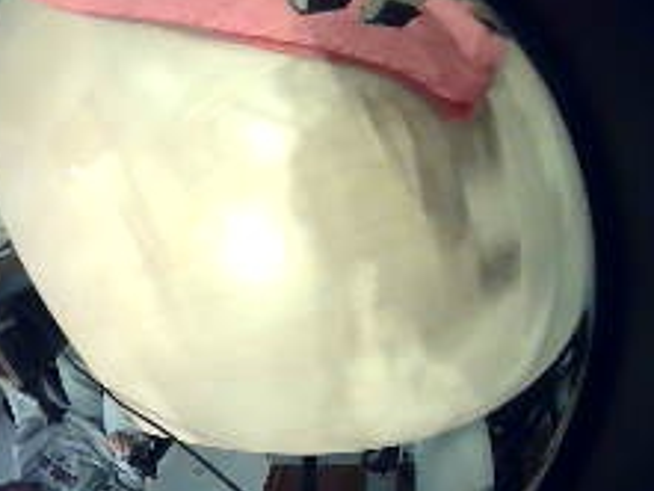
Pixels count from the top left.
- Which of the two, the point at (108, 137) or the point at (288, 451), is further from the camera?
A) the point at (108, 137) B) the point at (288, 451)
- B
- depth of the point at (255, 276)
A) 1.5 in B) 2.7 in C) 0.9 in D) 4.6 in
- D
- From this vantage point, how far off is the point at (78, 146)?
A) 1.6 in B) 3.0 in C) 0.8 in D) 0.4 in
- B
